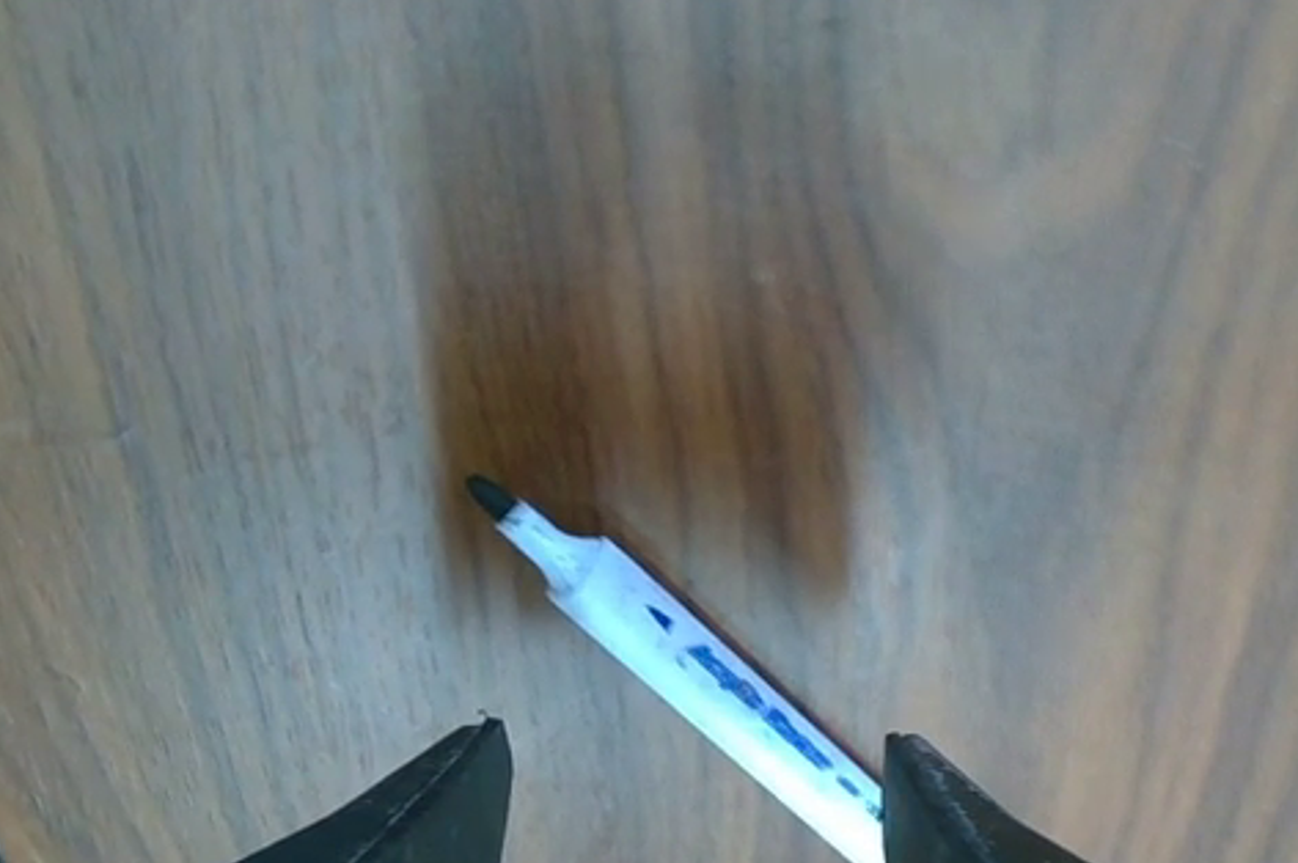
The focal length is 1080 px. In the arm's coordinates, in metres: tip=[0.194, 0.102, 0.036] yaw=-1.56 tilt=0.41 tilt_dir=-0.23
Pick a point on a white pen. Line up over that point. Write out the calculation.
White pen: pixel (702, 685)
Spot straight below the gripper: (680, 683)
Gap right in the image ≈ 0.004 m
Gap up in the image ≈ 0.000 m
Image right, in the arm's axes = (cos(yaw), sin(yaw)) = (cos(-1.56), sin(-1.56)) = (0.011, -1.000)
Image up, in the arm's axes = (-sin(yaw), cos(yaw)) = (1.000, 0.011)
Move = gap right × image right + gap up × image up = 0.004 × (0.011, -1.000) + 0.000 × (1.000, 0.011) = (0.000, -0.004) m
Goal = tip + move = (0.194, 0.102) + (0.000, -0.004) = (0.194, 0.098) m
Distance to move = √(0.000² + (-0.004)²) = 0.004 m
Lined up before the move (within 0.02 m)? 0.004 < 0.02, so yes
